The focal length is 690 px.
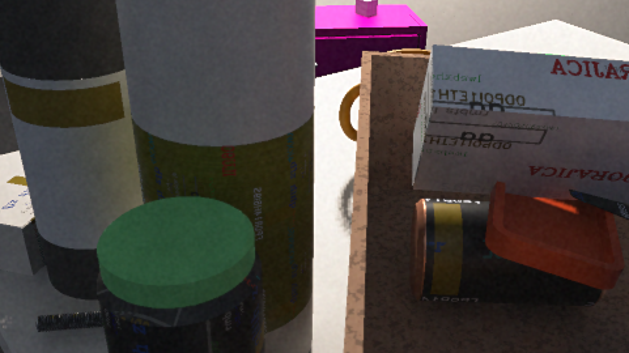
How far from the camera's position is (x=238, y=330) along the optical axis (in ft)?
0.95

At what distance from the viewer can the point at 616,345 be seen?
1.348 ft

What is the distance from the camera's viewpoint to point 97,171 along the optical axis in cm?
41.5

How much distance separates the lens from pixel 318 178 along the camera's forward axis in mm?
593

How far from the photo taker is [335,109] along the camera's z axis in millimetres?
716

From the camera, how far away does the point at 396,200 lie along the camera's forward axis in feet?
1.83

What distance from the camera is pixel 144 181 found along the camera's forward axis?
34.4 centimetres
